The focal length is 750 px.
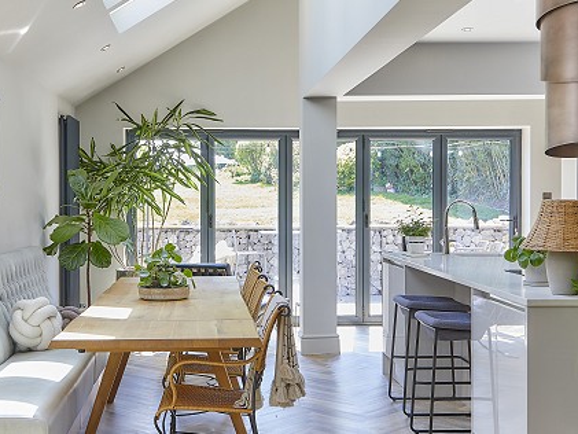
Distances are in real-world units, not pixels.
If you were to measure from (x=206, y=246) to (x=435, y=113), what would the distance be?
2727mm

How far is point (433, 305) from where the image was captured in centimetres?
456

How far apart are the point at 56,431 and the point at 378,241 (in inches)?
206

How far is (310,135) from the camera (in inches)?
253

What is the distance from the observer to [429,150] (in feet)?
26.6

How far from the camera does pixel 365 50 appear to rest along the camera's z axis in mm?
4328

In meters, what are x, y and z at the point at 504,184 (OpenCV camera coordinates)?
(2.27, -0.34, 8.14)

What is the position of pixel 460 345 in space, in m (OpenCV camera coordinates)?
(1.10, 0.83, 4.95)

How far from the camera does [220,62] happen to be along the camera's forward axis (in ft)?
25.0

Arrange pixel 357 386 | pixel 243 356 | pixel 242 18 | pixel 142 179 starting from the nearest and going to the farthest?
pixel 243 356 → pixel 357 386 → pixel 142 179 → pixel 242 18

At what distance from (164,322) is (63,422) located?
2.11ft

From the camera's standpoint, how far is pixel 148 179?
6.53m

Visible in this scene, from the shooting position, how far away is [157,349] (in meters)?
3.07

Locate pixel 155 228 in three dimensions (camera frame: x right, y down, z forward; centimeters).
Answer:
(-137, 12, 772)

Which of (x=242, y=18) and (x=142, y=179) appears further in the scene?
(x=242, y=18)

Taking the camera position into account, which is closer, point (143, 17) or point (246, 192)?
point (143, 17)

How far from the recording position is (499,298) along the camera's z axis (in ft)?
11.4

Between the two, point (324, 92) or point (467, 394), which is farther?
point (324, 92)

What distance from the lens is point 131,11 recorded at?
19.0ft

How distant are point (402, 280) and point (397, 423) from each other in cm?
103

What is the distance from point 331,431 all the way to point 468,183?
14.5ft

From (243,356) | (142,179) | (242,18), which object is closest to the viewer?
(243,356)

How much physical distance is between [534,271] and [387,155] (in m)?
4.64
